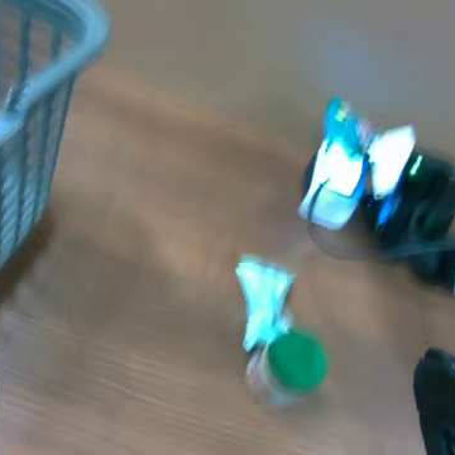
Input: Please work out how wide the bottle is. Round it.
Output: 6 centimeters
